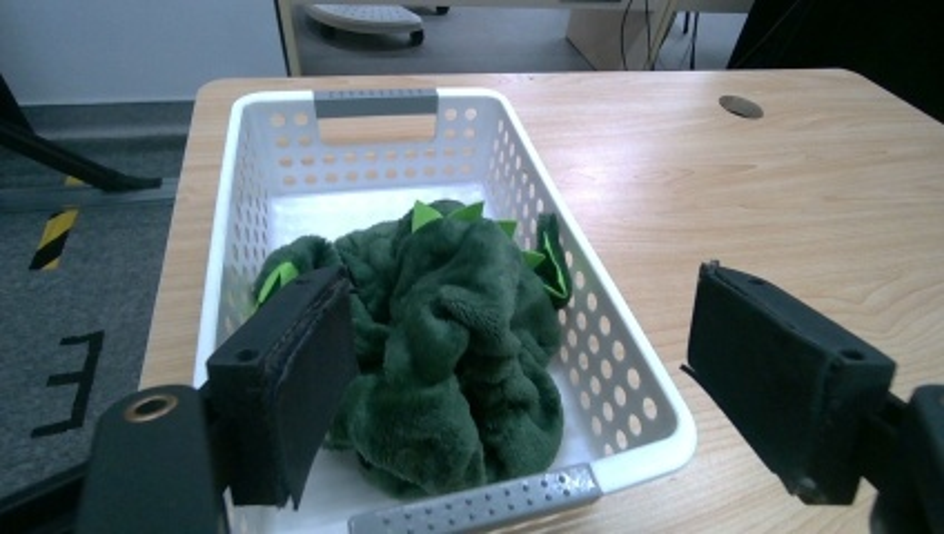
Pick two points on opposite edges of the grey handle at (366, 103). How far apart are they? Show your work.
Actual size ~ 7.9 cm
Edges: (314, 105), (437, 101)
Size in the image = sqrt((437 - 314)**2 + (105 - 101)**2) = 123 px
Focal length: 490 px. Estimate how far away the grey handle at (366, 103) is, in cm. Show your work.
Distance = focal length * actual size / size in the image = 490 * 7.9 / 123 = 31.5 cm
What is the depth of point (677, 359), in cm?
29.1
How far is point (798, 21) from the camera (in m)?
1.343
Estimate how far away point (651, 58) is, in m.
1.589
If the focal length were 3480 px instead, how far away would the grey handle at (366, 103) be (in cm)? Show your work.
Distance = focal length * actual size / size in the image = 3480 * 7.9 / 123 = 223.5 cm
